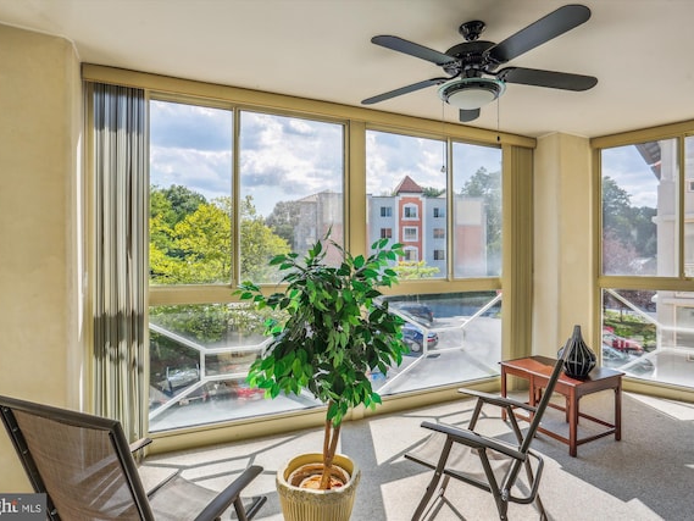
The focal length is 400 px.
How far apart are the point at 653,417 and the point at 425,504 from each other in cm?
282

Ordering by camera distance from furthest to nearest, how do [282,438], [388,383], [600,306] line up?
[600,306]
[388,383]
[282,438]

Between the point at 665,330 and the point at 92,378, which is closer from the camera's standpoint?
the point at 92,378

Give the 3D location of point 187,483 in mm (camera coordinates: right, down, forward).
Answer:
(-718, 1005, 1828)

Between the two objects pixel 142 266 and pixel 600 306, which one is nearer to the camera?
pixel 142 266

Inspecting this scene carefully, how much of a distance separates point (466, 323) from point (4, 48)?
4.10 metres

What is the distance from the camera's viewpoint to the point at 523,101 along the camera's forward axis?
3.37 m

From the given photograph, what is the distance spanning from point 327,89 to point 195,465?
9.49 ft

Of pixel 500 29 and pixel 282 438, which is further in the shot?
pixel 282 438

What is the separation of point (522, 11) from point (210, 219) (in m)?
2.43

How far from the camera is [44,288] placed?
2335 millimetres

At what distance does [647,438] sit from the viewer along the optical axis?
124 inches

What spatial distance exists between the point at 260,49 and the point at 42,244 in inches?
68.1

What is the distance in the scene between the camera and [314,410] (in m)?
3.43

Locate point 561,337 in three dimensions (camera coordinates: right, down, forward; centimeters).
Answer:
(229, 82, 427)

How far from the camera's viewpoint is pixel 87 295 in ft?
8.75

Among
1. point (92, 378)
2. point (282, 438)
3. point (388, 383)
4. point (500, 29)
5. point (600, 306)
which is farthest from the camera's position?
point (600, 306)

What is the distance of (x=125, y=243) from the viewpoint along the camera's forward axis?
2791 mm

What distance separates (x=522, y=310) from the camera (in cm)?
438

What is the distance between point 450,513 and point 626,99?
341cm

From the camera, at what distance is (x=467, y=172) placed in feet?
13.8

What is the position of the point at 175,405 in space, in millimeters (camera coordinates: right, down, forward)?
(-1293, 1093, 3060)

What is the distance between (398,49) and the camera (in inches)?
74.1
